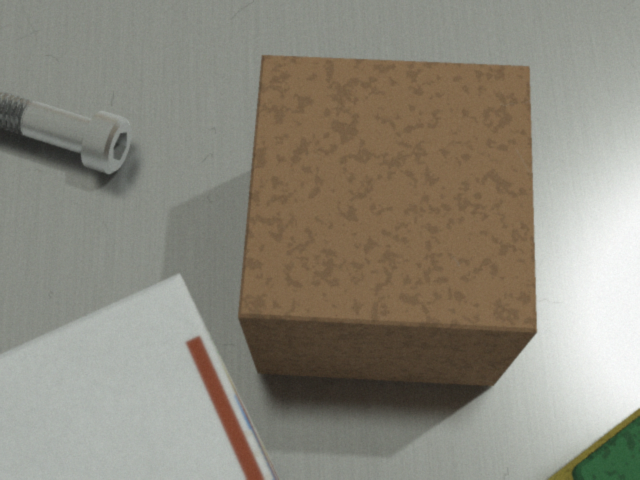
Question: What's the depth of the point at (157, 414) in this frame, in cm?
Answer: 10.0

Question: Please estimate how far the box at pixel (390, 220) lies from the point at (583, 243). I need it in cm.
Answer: 9.2

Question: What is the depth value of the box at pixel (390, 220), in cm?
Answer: 22.1

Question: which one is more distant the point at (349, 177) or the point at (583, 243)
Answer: point at (583, 243)

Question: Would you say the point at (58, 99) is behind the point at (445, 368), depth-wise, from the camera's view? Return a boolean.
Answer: true

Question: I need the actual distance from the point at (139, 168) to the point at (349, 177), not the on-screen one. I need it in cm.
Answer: 9.7

